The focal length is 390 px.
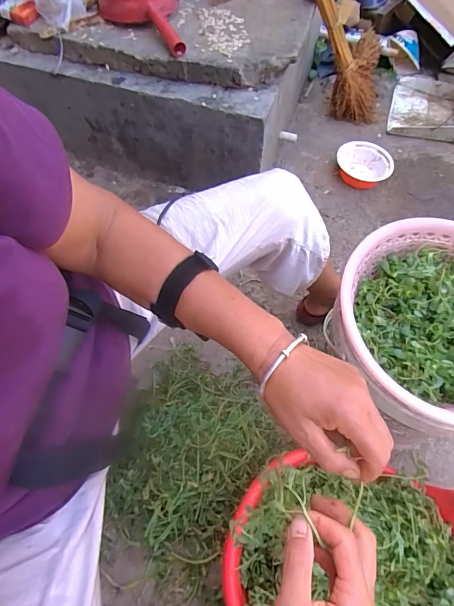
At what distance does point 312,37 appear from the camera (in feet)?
3.704

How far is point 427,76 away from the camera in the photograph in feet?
4.352

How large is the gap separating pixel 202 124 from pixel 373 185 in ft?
1.785

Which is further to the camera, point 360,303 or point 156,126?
point 156,126

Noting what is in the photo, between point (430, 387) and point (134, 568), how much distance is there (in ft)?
1.935

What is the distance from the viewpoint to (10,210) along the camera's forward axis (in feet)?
0.861

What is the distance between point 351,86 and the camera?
1.183 meters

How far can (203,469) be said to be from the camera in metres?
0.725

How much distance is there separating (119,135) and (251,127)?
0.369 metres

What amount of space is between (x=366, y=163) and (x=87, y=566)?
1.176 m

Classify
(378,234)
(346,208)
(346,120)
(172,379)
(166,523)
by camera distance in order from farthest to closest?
(346,120) > (346,208) > (172,379) > (166,523) > (378,234)

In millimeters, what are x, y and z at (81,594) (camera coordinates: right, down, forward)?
(-132, 266, 380)

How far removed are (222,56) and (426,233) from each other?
59.1 centimetres

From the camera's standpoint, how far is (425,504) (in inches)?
22.92

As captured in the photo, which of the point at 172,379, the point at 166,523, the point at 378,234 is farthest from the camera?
the point at 172,379

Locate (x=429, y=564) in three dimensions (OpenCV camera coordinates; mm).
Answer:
(279, 356, 540)

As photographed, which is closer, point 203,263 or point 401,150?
point 203,263

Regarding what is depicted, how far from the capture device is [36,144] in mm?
282

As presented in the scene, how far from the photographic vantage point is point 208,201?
1.830 feet

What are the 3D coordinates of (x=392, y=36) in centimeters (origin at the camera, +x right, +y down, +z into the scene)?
(58.9, -94.2, 129.0)

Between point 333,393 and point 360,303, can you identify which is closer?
point 333,393

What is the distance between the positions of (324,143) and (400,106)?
36.7cm

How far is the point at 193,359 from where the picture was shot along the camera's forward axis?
87.8cm
